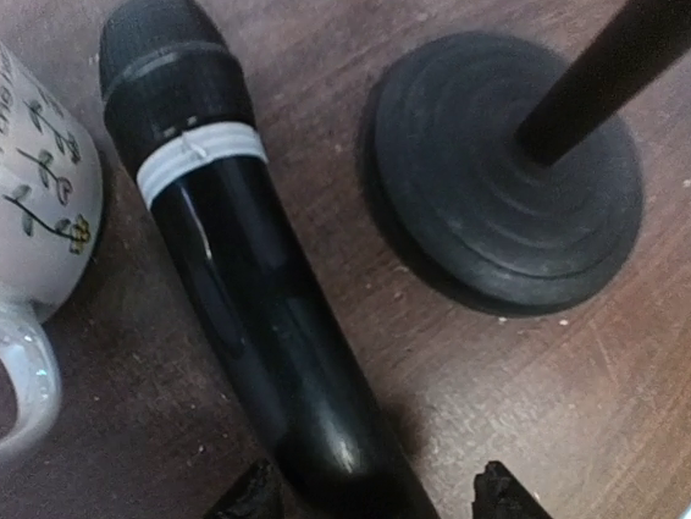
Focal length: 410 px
The estimated depth of point column 659, row 330 from the camera is 13cm.
Of point column 546, row 203 and point column 300, row 349, the one sitting further away is point column 546, row 203.
From point column 604, row 362 to point column 659, row 330 it is 3cm.
From the look of it, point column 198, row 340 is 12cm from the camera.
From the viewpoint of this photo, point column 488, row 238 is 12cm away.
